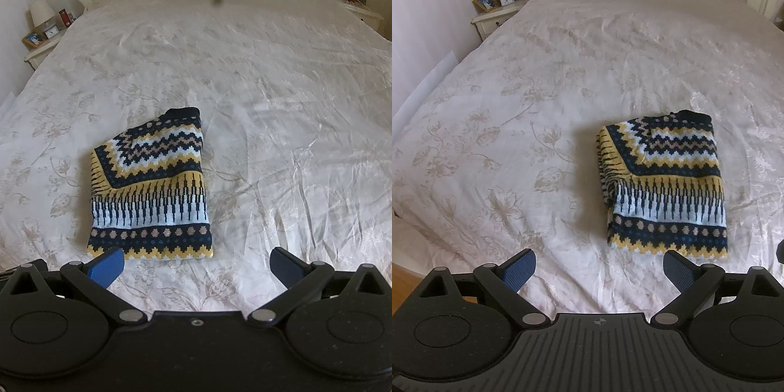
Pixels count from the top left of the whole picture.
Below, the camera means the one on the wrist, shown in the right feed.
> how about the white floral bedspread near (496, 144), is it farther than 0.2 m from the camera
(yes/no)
yes
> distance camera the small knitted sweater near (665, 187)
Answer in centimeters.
32.2 cm
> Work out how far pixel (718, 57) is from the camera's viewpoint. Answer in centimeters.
48.4 cm
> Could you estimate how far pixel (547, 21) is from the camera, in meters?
0.567 m
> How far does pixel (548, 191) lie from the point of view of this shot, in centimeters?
33.2 cm
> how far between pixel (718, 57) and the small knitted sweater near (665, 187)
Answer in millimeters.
503 mm
